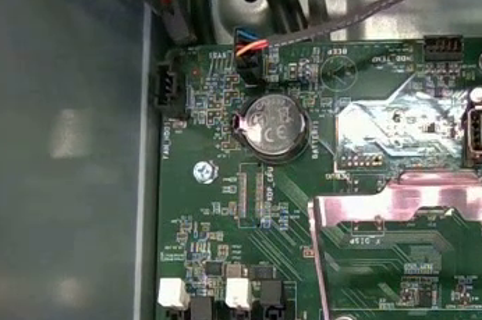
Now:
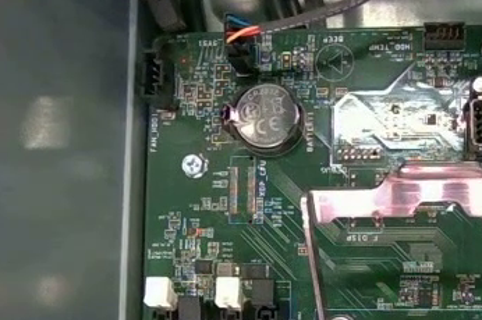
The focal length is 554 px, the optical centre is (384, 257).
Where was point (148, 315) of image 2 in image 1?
[161, 314]
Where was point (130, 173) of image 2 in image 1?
[144, 179]
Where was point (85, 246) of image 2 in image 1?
[103, 249]
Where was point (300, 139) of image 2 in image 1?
[305, 147]
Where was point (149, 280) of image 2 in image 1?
[162, 281]
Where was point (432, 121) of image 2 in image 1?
[431, 129]
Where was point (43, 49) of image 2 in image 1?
[66, 64]
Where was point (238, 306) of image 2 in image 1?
[247, 306]
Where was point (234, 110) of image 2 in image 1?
[243, 119]
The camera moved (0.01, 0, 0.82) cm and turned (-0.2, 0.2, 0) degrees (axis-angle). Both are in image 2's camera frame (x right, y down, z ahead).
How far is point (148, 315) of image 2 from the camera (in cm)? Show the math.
Same point in image 1: (161, 314)
Lens distortion: small
Without the rotation = (161, 314) rotated by (0.2, -0.2, 0) degrees = (159, 312)
Parallax in x = 159 - 148 = 11 px
Pixels from centre = 159 - 384 = -225 px
Depth = (focal length · move right - pixels from centre · move ahead) / parallax = (554 · 0.01 - (-225) · 0.82) / 11 = (5.54 - (-184.5)) / 11 = 190.04 / 11 = 17.3 cm
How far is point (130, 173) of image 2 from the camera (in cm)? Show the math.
Same point in image 1: (144, 179)
Lens distortion: small
Without the rotation = (144, 179) rotated by (0.2, -0.2, 0) degrees = (142, 177)
Parallax in x = 142 - 130 = 12 px
Pixels from centre = 142 - 384 = -242 px
Depth = (focal length · move right - pixels from centre · move ahead) / parallax = (554 · 0.01 - (-242) · 0.82) / 12 = (5.54 - (-198.44)) / 12 = 203.98 / 12 = 17.0 cm
